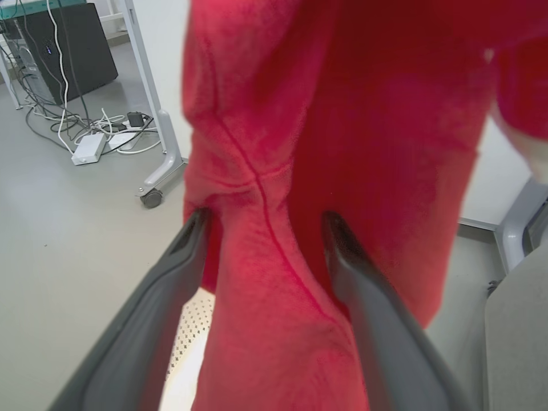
camera-to-surface at (151, 30) distance: 68.3 cm
the surface at (94, 32) depth (from camera): 169.1 cm
nearer the camera, the surface at (24, 78) or the surface at (76, 153): the surface at (76, 153)
the surface at (490, 271) or the surface at (29, 211) farther away: the surface at (29, 211)
the surface at (532, 256) z-depth: 40.0 cm
d(the surface at (94, 32), the surface at (76, 153)): 112.5 cm
